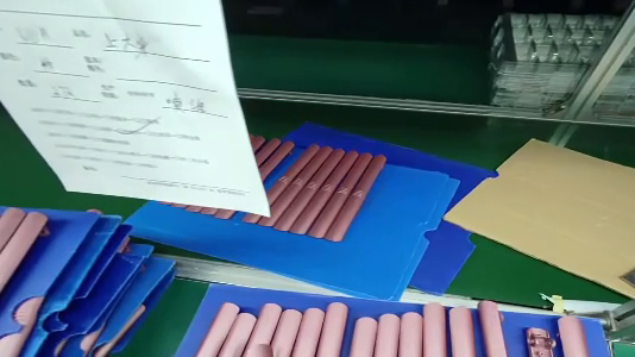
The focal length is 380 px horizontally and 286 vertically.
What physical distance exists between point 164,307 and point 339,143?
1.708 ft

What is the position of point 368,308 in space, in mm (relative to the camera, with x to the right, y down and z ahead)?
(62, 209, 425)

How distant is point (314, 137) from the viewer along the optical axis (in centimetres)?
84.4

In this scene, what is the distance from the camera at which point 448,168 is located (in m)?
0.725

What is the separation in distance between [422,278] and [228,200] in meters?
0.393

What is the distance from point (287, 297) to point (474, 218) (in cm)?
36.2

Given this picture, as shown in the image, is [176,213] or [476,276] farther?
[176,213]

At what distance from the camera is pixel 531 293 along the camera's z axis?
483mm

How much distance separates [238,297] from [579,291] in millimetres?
482

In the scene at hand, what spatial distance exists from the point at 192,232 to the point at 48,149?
0.419 meters

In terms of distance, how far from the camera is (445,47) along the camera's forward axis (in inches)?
47.17

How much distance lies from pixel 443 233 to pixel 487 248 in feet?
0.247

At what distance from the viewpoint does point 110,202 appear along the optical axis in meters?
0.713

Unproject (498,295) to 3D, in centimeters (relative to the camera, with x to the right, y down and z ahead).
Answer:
(26.1, 21.9, 48.7)

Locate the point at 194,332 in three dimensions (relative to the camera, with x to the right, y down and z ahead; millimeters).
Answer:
(-152, 248, 431)

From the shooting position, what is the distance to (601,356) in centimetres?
34.5

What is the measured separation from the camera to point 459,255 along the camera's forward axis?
55.4 cm

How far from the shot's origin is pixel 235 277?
54.8cm

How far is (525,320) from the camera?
1.280 feet
